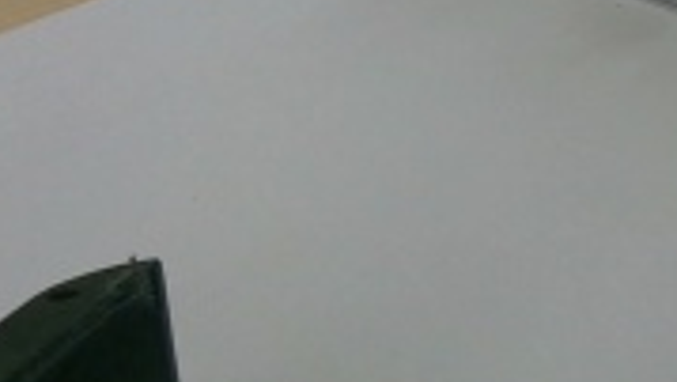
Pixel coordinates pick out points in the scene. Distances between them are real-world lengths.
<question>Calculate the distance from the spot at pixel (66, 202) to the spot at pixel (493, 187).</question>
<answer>0.140 metres</answer>
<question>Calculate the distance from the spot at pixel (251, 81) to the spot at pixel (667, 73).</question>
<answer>0.168 metres</answer>
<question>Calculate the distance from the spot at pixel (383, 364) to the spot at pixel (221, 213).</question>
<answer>0.084 metres</answer>
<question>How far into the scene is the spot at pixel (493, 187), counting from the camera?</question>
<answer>0.276 metres</answer>
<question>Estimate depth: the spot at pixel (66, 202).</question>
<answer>0.292 metres</answer>
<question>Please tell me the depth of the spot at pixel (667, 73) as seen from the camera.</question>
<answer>0.321 metres</answer>
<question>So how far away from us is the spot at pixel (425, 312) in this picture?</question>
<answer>0.237 metres</answer>
